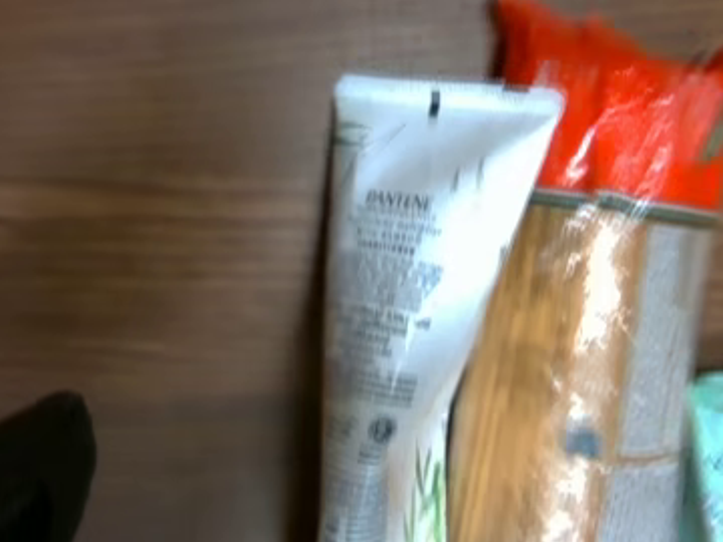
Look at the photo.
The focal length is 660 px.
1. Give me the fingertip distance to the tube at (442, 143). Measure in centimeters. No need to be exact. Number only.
11
